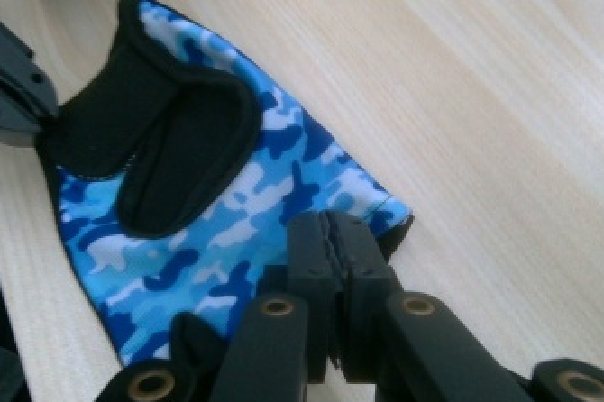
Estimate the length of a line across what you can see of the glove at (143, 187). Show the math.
Real size: about 8.2 cm
Opposite edges: (60, 233), (297, 103)
Apparent size = sqrt((297 - 60)^2 + (233 - 103)^2) = 270 px
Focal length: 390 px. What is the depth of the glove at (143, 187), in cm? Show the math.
Depth = focal length * real size / apparent size = 390 * 8.2 / 270 = 11.8 cm
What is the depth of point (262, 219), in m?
0.114
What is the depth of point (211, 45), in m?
0.113
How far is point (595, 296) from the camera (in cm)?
12.1
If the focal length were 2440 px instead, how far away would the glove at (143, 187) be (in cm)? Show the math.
Depth = focal length * real size / apparent size = 2440 * 8.2 / 270 = 74.1 cm
